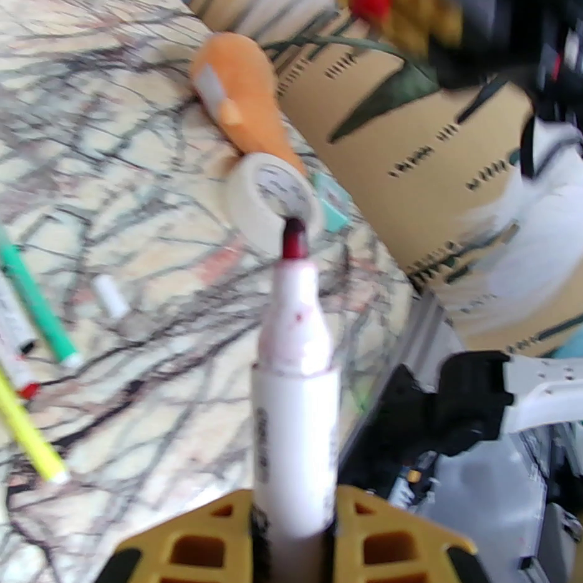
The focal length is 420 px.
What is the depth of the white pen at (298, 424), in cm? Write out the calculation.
Physical size ≈ 1.4 cm
Edge pixels: (254, 424), (337, 424)
Apparent size = 337 - 254 = 83 px
Distance from the camera = focal length * physical size / apparent size = 420 * 1.4 / 83 = 7.1 cm
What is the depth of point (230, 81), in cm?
41.9
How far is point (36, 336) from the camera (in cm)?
23.9
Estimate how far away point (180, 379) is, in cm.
30.5
